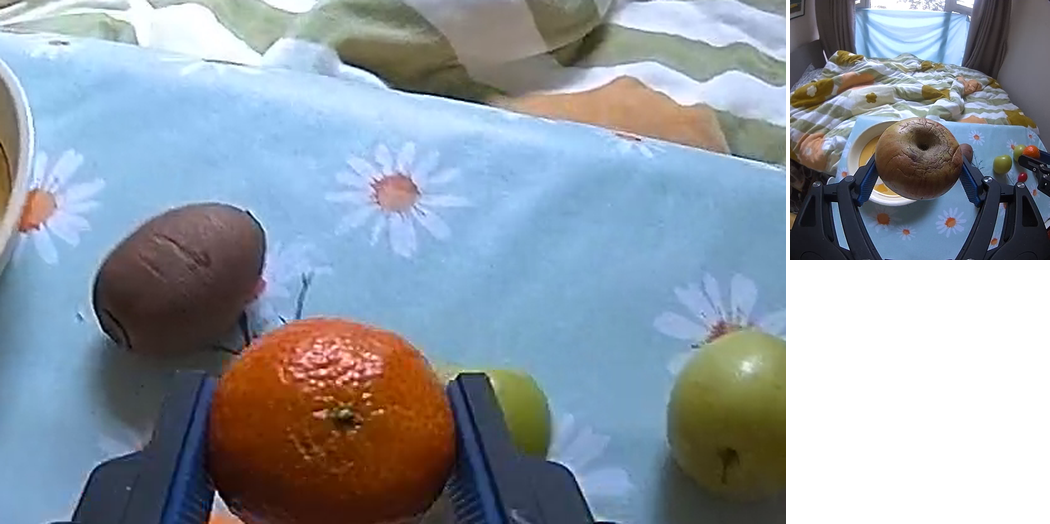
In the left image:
Query: Could you tell me the width of the kiwi near 179,276 (meters)?
Result: 0.054 meters
Query: Along the viewing direction, how far away is the kiwi near 179,276 (meters)?
Result: 0.251 meters
